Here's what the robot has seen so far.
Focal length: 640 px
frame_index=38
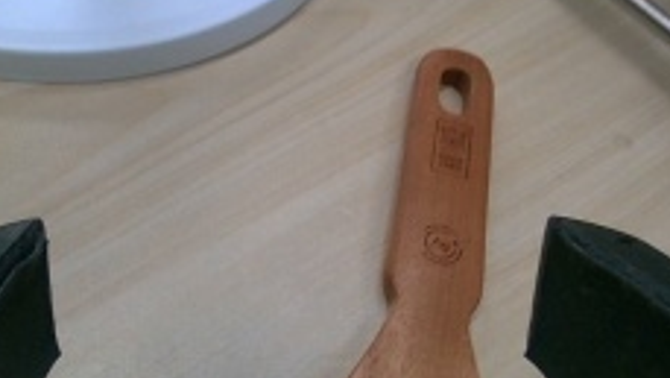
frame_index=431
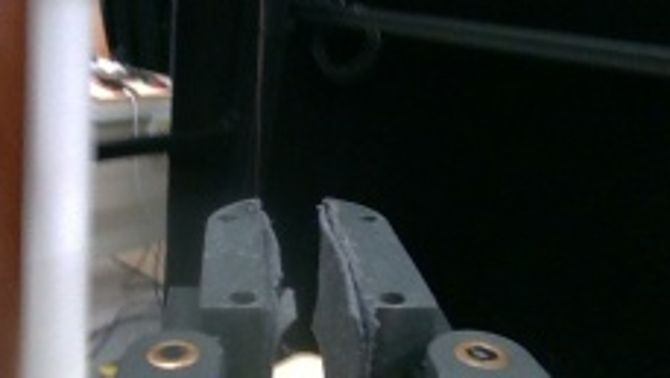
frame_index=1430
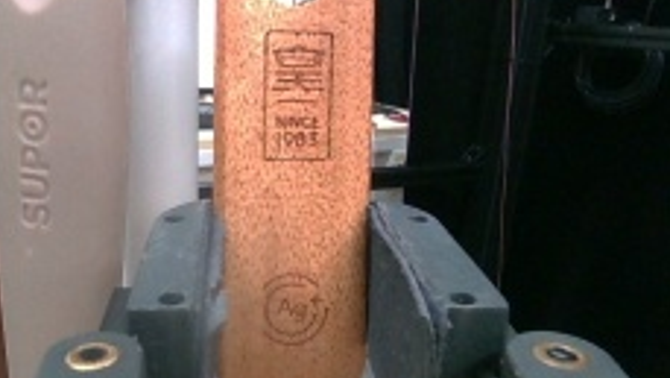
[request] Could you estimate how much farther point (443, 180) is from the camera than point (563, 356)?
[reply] 52.0 inches
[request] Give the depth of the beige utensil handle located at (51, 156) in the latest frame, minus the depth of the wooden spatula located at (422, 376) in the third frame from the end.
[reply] -2.4 inches
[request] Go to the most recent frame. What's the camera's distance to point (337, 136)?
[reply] 3.8 inches
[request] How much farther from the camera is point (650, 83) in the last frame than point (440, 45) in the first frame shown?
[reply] 41.8 inches
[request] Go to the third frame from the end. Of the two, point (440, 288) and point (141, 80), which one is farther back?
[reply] point (141, 80)
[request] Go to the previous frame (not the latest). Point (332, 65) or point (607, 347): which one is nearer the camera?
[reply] point (607, 347)
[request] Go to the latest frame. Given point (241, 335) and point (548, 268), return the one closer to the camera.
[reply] point (241, 335)
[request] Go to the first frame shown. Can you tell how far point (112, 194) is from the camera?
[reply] 6.7 inches
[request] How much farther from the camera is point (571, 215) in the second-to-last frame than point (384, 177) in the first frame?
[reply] 40.9 inches
